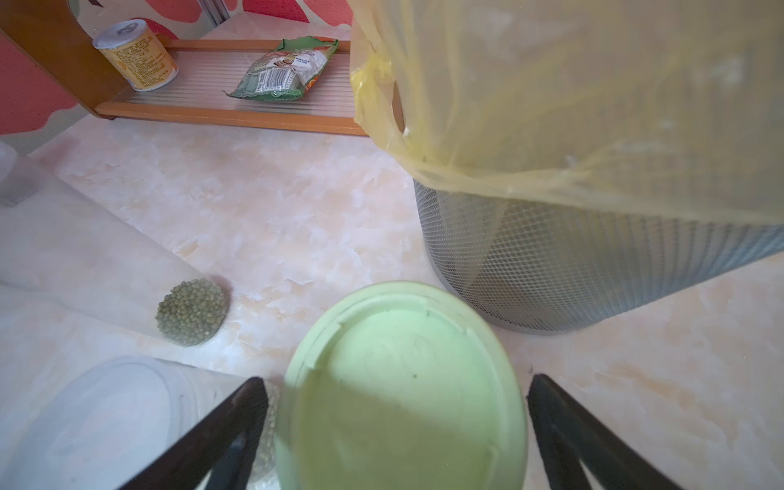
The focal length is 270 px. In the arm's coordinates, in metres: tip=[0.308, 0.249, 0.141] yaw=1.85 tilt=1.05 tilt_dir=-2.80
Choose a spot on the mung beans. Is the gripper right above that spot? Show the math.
Mung beans: at (190, 312)
Where the gripper would land: (395, 392)
Offset right in the image ≈ -0.176 m
Offset up in the image ≈ 0.063 m
Image right, in the arm's axes = (cos(yaw), sin(yaw)) = (cos(1.85), sin(1.85)) = (-0.276, 0.961)
Image up, in the arm's axes = (-sin(yaw), cos(yaw)) = (-0.961, -0.276)
Move = offset right × image right + offset up × image up = -0.176 × (-0.276, 0.961) + 0.063 × (-0.961, -0.276) = (-0.012, -0.187) m
Target = tip + move = (0.308, 0.249) + (-0.012, -0.187) = (0.296, 0.062) m
Length of the move = √((-0.012)² + (-0.187)²) = 0.187 m
Lined up (within 0.02 m)? 0.187 ≥ 0.02, so no
